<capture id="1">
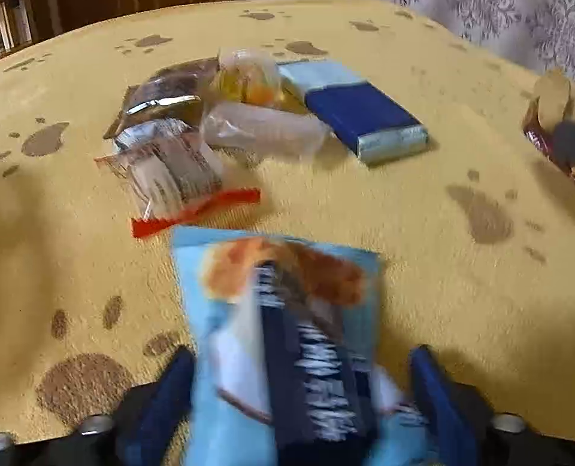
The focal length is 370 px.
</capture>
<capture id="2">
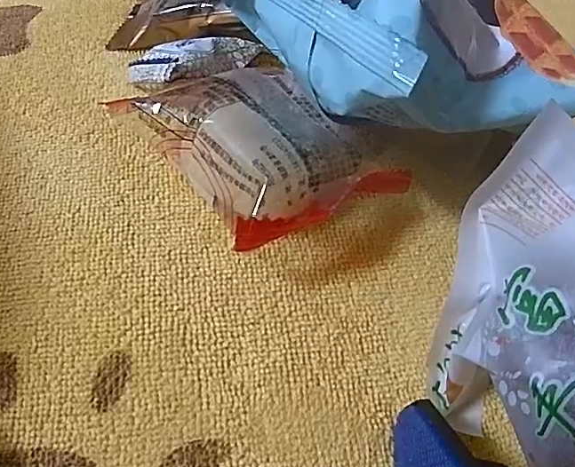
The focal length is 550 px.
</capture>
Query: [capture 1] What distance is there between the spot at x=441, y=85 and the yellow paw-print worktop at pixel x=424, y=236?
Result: 8.1 inches
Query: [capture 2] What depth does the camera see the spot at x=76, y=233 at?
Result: 5.3 inches
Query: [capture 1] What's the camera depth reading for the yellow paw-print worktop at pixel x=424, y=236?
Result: 6.6 inches
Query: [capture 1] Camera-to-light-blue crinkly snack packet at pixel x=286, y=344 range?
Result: 3.4 inches
